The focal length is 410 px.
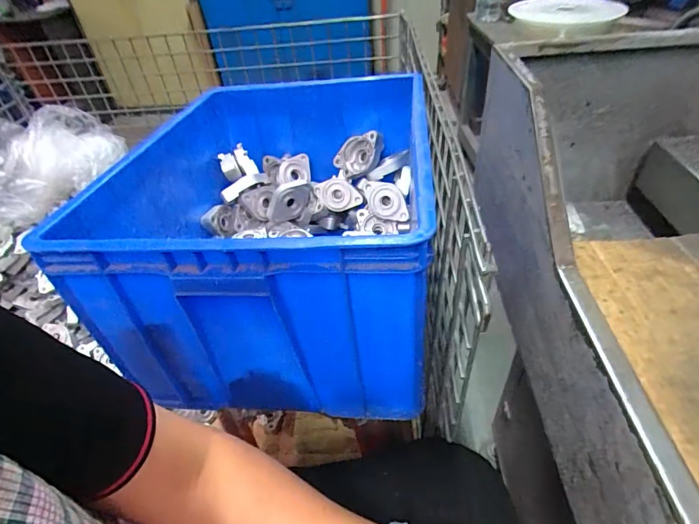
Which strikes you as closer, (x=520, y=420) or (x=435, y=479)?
(x=435, y=479)

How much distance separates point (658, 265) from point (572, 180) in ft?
1.072

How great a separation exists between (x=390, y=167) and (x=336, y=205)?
12.9cm

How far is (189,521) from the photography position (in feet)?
1.066

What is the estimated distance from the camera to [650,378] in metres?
0.299

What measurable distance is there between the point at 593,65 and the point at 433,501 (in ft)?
1.915

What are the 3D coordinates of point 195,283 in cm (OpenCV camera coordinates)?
(-15.1, 2.1, 40.4)

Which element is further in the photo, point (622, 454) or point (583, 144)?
point (583, 144)

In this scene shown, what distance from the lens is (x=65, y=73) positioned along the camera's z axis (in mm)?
1179

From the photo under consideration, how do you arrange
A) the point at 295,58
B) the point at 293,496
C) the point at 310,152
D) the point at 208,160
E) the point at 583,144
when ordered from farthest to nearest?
the point at 295,58 > the point at 310,152 > the point at 208,160 > the point at 583,144 > the point at 293,496

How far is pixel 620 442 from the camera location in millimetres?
272

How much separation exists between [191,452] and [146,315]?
0.621ft

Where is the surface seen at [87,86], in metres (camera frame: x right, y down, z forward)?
(-0.758, -0.509, 1.192)

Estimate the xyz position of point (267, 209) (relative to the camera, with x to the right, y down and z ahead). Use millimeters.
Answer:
(-158, -102, 797)

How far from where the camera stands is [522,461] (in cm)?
78.3

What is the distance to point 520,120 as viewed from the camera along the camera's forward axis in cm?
44.1

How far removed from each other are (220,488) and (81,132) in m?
1.243

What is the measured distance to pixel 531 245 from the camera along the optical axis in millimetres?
424

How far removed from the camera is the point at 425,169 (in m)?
0.446

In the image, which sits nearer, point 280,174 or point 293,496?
point 293,496

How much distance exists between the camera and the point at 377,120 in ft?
2.748

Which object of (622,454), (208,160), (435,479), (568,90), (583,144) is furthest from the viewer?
(208,160)

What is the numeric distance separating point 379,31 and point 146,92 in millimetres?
678
